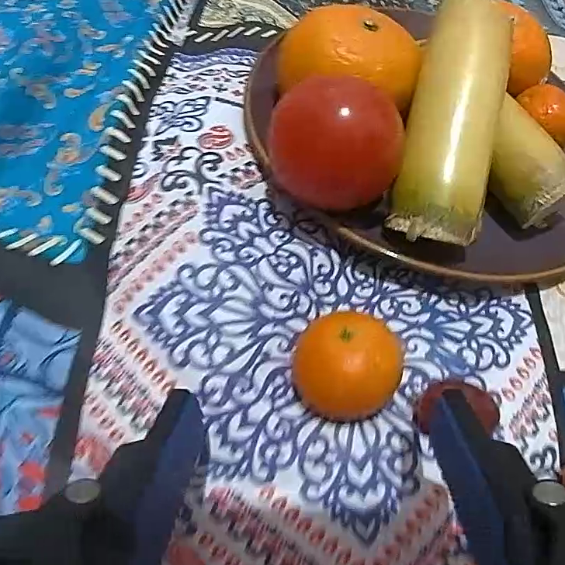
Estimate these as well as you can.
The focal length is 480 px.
which is wider irl, the small orange at (x=345, y=359) or the red tomato at (x=337, y=132)?
the red tomato

Which side of the image would the dark plate at (x=509, y=254) move toward on its way to the red tomato at (x=337, y=132), the left or the right?
left

Compared to the small orange at (x=345, y=359), does the dark plate at (x=509, y=254) lie to the left or the right in this wrist-camera image?
right

